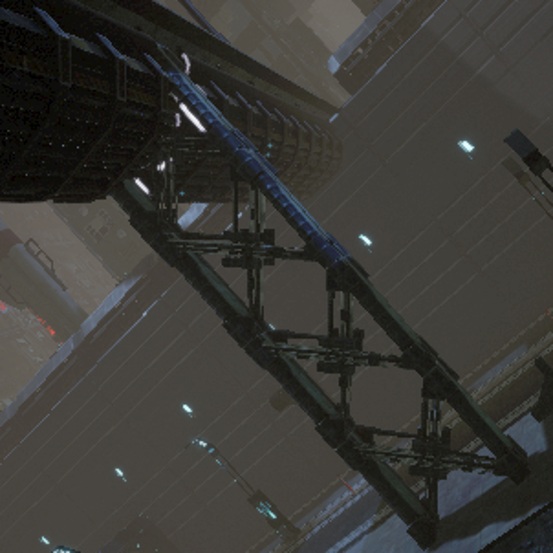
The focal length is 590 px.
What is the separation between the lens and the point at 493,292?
926 inches

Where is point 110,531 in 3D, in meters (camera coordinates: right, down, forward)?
(-8.42, 13.56, 31.95)

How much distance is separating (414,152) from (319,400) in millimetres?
14249

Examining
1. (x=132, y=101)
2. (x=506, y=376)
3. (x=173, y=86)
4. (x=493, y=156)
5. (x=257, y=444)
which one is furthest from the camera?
(x=257, y=444)

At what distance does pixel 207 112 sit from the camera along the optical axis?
12788 mm

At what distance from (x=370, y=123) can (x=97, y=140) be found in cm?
1562

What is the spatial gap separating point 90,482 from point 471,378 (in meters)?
20.9

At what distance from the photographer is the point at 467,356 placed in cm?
2422

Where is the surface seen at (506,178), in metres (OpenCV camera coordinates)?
(9.30, -3.93, 22.66)

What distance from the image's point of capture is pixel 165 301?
95.0ft

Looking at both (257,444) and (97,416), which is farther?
(97,416)

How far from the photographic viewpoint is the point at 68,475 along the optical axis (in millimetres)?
32363

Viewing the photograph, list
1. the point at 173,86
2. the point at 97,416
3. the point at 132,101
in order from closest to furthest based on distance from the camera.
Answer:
1. the point at 132,101
2. the point at 173,86
3. the point at 97,416

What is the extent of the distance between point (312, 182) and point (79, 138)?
13.6 m

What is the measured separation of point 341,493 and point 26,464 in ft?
60.2

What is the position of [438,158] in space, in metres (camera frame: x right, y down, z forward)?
(6.78, -4.82, 23.77)

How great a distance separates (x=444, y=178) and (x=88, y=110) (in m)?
16.7

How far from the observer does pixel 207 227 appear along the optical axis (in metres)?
28.2

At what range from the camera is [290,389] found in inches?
504

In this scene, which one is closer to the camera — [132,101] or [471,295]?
[132,101]

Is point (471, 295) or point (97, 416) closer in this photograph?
point (471, 295)

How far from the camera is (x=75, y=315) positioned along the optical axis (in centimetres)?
3624

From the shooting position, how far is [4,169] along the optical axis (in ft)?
33.1
